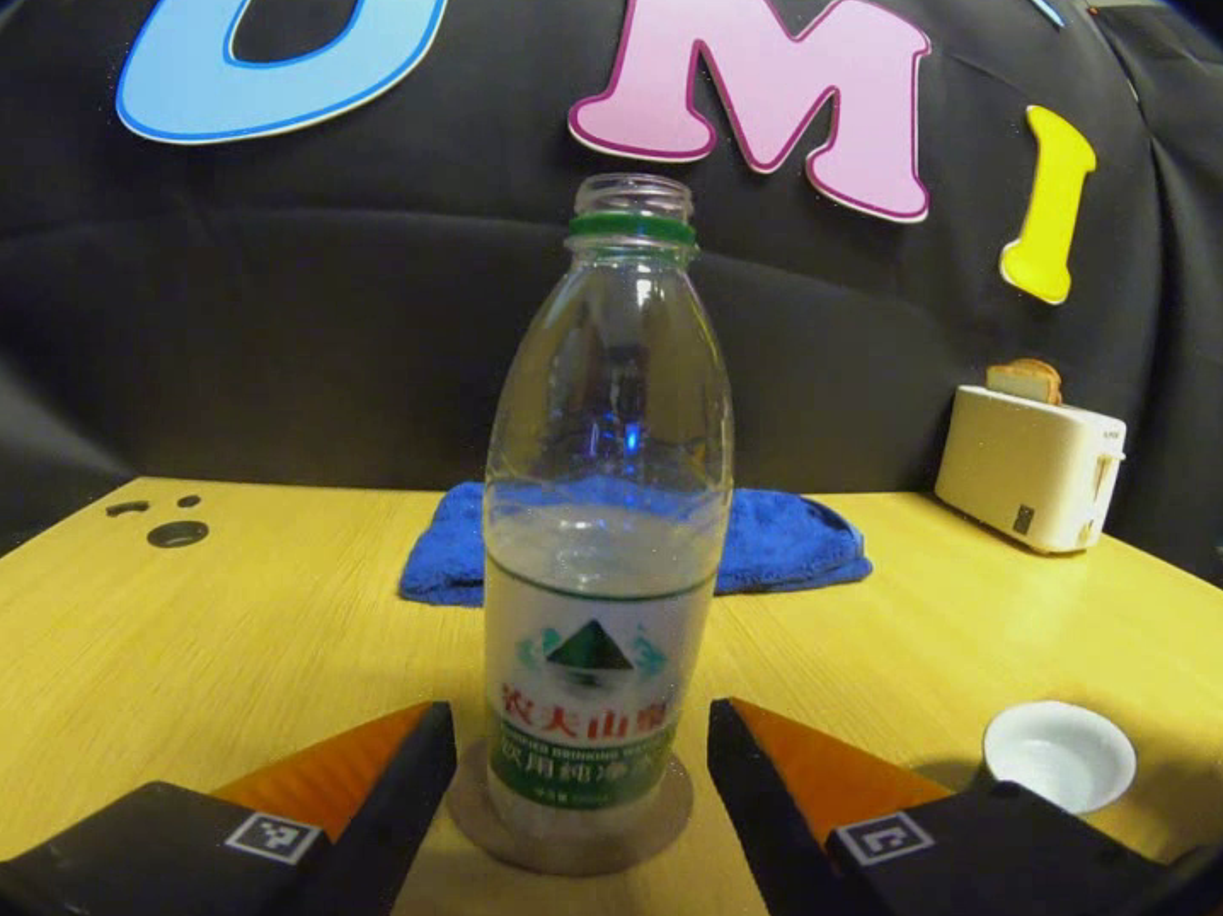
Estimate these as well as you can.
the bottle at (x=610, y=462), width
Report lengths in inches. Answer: 2
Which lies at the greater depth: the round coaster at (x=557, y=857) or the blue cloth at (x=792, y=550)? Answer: blue cloth
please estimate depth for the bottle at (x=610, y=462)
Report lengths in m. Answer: 0.11
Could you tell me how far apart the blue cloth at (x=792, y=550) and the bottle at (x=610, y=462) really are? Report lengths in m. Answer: 0.32
